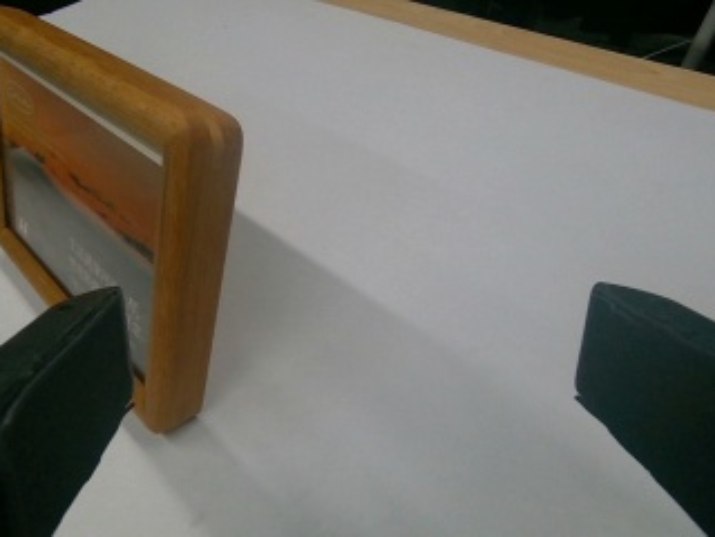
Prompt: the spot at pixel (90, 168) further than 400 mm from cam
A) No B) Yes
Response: A

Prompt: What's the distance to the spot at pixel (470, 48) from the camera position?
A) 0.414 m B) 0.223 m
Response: A

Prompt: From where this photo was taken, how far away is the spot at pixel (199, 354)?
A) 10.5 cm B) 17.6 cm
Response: B

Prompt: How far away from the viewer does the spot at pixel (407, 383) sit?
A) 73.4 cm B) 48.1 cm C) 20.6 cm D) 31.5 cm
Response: C

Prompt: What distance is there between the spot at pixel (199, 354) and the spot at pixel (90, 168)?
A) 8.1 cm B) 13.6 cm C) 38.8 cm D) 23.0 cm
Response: A

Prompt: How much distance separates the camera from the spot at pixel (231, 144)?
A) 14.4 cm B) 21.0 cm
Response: A

